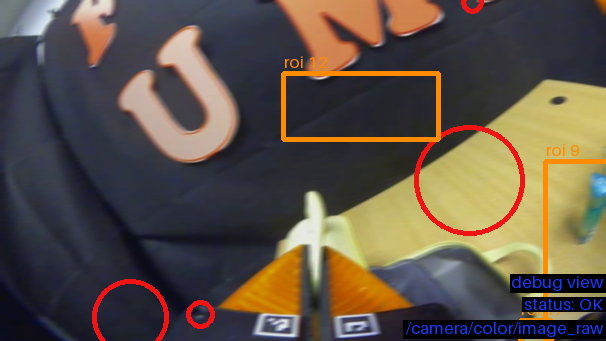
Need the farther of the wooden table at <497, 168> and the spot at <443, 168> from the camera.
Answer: the spot at <443, 168>
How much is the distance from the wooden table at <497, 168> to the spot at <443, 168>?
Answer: 0.176 m
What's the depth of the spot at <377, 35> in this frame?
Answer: 0.459 m
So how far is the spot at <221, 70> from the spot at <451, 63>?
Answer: 0.586 m
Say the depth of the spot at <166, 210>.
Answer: 0.701 m
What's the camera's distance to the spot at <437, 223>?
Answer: 0.485 m
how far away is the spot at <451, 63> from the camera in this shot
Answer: 0.493 m
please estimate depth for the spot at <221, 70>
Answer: 0.502 m
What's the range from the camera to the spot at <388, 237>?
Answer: 0.547 m
